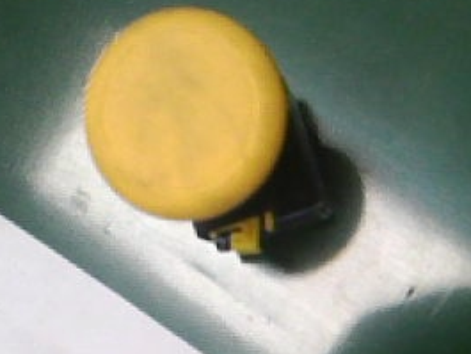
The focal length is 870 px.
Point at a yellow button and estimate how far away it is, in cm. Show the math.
Location: (187, 96)
Opposite edges: (139, 207), (232, 20)
Size in pixels = sqrt((232 - 139)^2 + (207 - 20)^2) = 209 px
Real size: about 3.8 cm
Depth = focal length * real size / size in pixels = 870 * 3.8 / 209 = 15.8 cm
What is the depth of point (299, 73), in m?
0.230
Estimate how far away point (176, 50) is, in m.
0.162
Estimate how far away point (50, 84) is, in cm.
24.2
